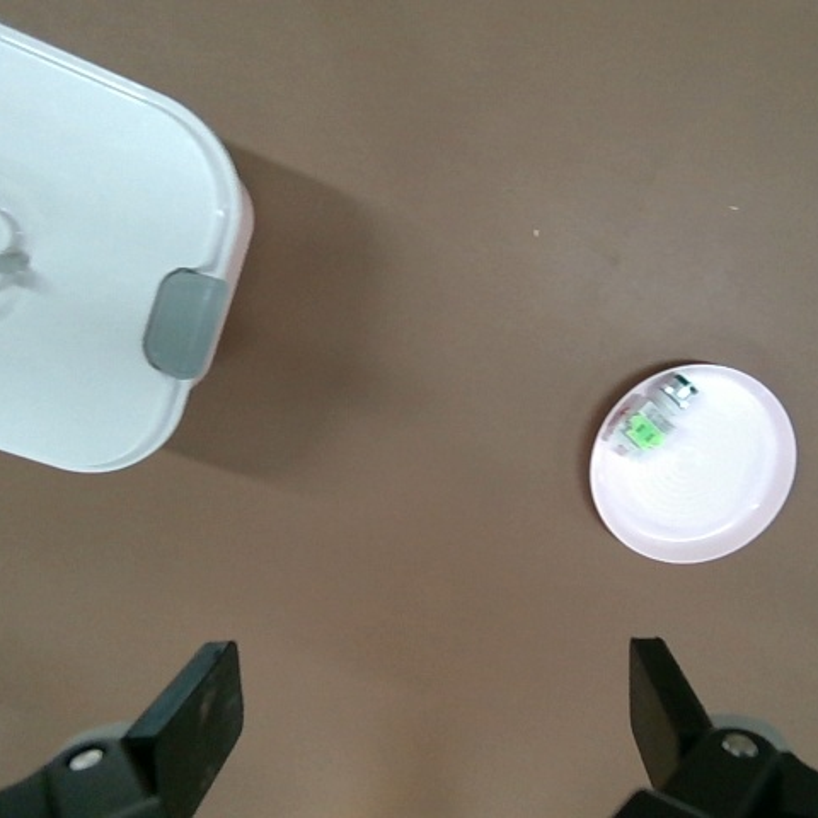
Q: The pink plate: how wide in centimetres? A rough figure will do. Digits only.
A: 19
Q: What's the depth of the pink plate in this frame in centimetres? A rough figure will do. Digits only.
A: 60
